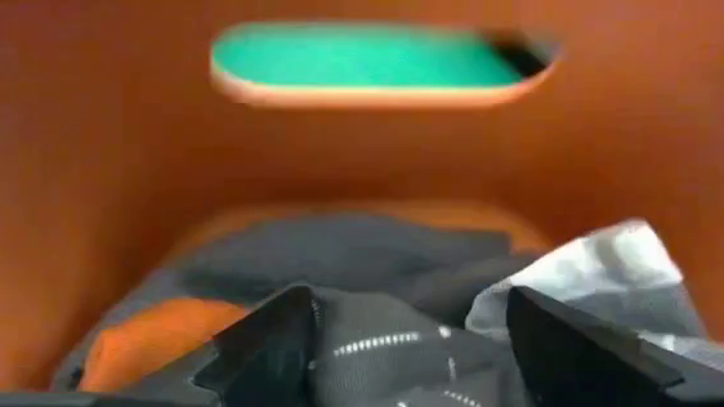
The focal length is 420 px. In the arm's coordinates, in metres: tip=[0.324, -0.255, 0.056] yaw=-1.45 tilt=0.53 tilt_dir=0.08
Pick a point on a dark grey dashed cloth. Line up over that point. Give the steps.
Dark grey dashed cloth: pixel (393, 374)
Where the gripper would land: (413, 304)
Gap right in the picture ≈ -0.007 m
Gap up in the picture ≈ -0.014 m
Picture right, in the arm's axes = (cos(yaw), sin(yaw)) = (cos(-1.45), sin(-1.45)) = (0.121, -0.993)
Picture up, in the arm's axes = (-sin(yaw), cos(yaw)) = (0.993, 0.121)
Move = gap right · picture right + gap up · picture up = -0.007 · (0.121, -0.993) + (-0.014) · (0.993, 0.121) = (-0.015, 0.005) m
Target = tip + move = (0.324, -0.255) + (-0.015, 0.005) = (0.309, -0.250) m
Length of the move = √((-0.015)² + 0.005²) = 0.016 m
Already lined up (within 0.02 m)? 0.016 < 0.02, so yes
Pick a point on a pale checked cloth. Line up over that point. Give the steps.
Pale checked cloth: pixel (599, 276)
Where the gripper would land: (413, 304)
Gap right in the picture ≈ 0.047 m
Gap up in the picture ≈ 0.007 m
Picture right, in the arm's axes = (cos(yaw), sin(yaw)) = (cos(-1.45), sin(-1.45)) = (0.121, -0.993)
Picture up, in the arm's axes = (-sin(yaw), cos(yaw)) = (0.993, 0.121)
Move = gap right · picture right + gap up · picture up = 0.047 · (0.121, -0.993) + 0.007 · (0.993, 0.121) = (0.013, -0.046) m
Target = tip + move = (0.324, -0.255) + (0.013, -0.046) = (0.337, -0.301) m
Length of the move = √(0.013² + (-0.046)²) = 0.048 m
Already lined up (within 0.02 m)? 0.048 ≥ 0.02, so no
